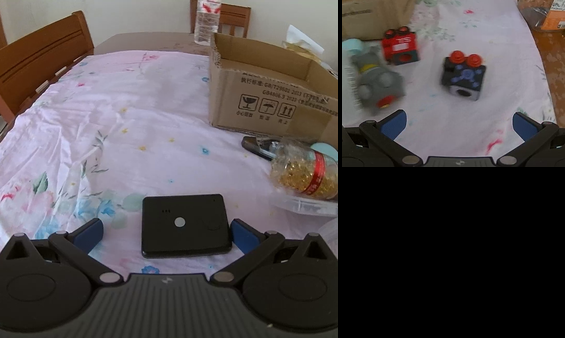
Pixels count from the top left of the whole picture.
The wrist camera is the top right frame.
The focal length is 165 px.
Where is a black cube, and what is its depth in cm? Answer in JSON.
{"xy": [463, 77], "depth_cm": 18.0}
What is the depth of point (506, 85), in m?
0.208
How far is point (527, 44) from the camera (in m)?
0.253
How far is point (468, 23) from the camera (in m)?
0.273
